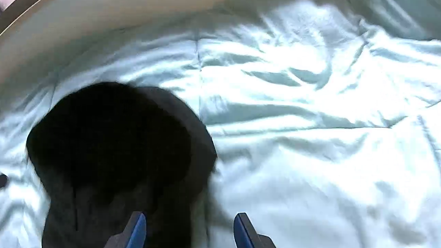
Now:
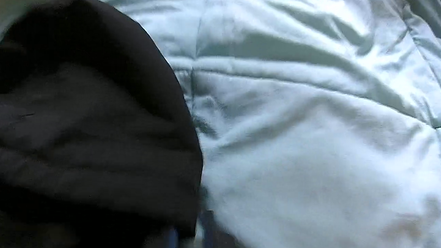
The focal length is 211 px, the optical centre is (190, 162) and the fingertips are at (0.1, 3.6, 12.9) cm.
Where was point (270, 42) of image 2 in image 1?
[245, 108]
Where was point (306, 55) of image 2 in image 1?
[270, 111]
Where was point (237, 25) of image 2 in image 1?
[223, 100]
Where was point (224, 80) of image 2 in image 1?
[219, 141]
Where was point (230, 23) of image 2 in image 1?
[219, 99]
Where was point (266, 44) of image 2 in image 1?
[243, 109]
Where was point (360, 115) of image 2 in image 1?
[312, 143]
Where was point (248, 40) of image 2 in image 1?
[231, 110]
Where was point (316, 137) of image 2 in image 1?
[279, 167]
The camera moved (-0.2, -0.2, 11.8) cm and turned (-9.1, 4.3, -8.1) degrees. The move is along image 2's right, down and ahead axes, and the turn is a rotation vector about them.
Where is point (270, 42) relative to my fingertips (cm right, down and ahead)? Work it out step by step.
In image 1: (245, 108)
Lens distortion: too large to triangulate
Depth by eye ≈ 16.5 cm
Right of the camera ≈ 7.5 cm
Down from the camera ≈ -11.3 cm
Offset = (right, down, depth) - fingertips = (7.5, -11.3, 16.5) - (0.1, 3.6, 12.9) = (7.4, -14.9, 3.6) cm
Between the fingers? no
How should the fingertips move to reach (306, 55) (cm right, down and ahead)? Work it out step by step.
In image 1: (270, 111)
Lens distortion: too large to triangulate
Depth by eye ≈ 15.9 cm
Right of the camera ≈ 11.0 cm
Down from the camera ≈ -10.2 cm
Offset = (right, down, depth) - fingertips = (11.0, -10.2, 15.9) - (0.1, 3.6, 12.9) = (10.9, -13.8, 3.0) cm
Between the fingers? no
